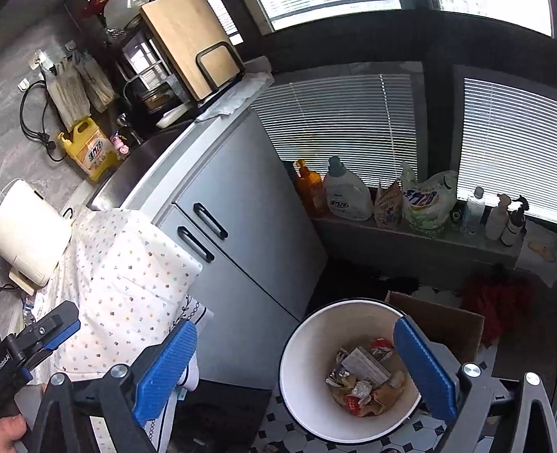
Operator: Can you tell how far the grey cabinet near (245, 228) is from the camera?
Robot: ~66.0 centimetres
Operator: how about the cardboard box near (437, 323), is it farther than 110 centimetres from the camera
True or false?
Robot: false
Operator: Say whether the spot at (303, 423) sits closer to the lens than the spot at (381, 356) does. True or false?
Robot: true
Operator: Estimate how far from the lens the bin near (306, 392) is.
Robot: ~38.7 centimetres
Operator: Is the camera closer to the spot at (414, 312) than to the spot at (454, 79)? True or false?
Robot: false
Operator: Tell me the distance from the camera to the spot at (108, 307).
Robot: ~34.0 centimetres
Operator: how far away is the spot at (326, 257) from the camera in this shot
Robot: ~112.7 centimetres
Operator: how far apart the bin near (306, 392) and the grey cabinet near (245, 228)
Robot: ~42.6 centimetres
